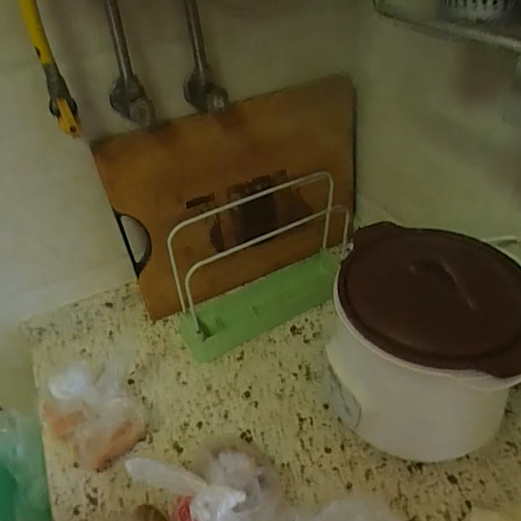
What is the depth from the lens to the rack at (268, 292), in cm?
68.2
